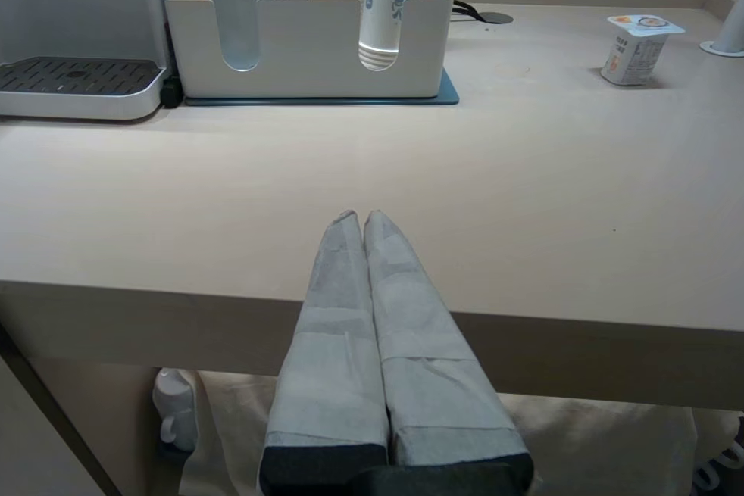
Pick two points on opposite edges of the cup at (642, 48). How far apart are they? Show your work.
Real size ≈ 7.7 cm
Edge pixels: (637, 86), (647, 15)
Size in pixels = √((647 − 637)² + (86 − 15)²) = 72 px
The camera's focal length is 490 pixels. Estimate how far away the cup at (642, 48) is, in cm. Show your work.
Depth = focal length × real size / size in pixels = 490 × 7.7 / 72 = 52.4 cm
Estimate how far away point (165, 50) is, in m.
0.53
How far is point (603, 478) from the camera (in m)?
0.63
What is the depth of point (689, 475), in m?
0.60
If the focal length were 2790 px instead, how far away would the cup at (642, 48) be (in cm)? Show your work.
Depth = focal length × real size / size in pixels = 2790 × 7.7 / 72 = 298.4 cm
